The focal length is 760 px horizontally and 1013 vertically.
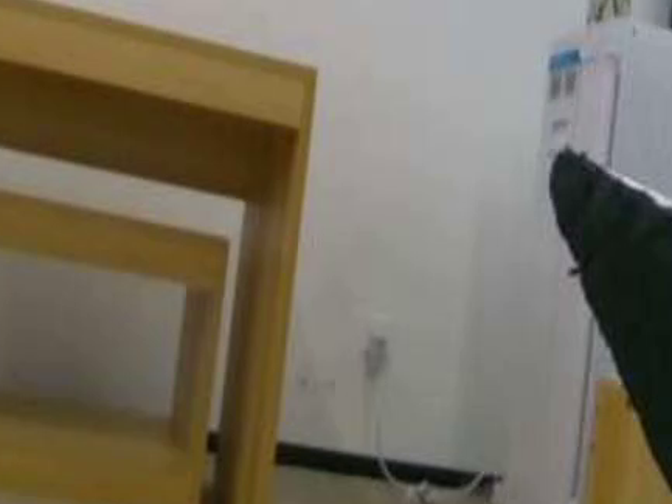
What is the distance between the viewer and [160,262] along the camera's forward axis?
157.7 cm

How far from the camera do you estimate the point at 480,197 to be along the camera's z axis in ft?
7.92

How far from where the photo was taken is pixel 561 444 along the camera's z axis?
192.6 centimetres

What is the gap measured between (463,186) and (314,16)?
1.989 feet

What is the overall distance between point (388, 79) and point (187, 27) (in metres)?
0.62

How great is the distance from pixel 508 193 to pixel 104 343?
4.196 feet

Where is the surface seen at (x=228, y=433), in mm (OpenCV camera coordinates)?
(-255, 314, 1737)

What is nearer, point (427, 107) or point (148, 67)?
point (148, 67)

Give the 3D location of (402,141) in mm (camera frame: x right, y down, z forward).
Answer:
(183, -249, 2305)

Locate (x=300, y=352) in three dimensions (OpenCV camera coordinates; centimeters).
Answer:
(-11.6, 21.8, 221.1)

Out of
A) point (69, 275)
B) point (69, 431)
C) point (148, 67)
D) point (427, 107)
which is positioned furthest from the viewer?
point (427, 107)

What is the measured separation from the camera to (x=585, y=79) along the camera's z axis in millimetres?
1953

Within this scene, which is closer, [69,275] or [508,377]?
[69,275]

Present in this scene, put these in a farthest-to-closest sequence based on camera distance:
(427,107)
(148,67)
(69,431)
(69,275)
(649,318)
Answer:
(427,107), (69,275), (69,431), (148,67), (649,318)

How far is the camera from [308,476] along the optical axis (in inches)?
84.47

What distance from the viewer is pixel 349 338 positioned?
7.448 feet

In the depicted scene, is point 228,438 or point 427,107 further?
point 427,107

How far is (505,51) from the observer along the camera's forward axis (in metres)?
2.43

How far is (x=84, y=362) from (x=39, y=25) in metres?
0.84

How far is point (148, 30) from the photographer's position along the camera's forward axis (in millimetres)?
1412

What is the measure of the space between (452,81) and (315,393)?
81.7cm

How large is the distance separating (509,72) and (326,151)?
631 millimetres

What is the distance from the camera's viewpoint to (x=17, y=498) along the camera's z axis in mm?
1463
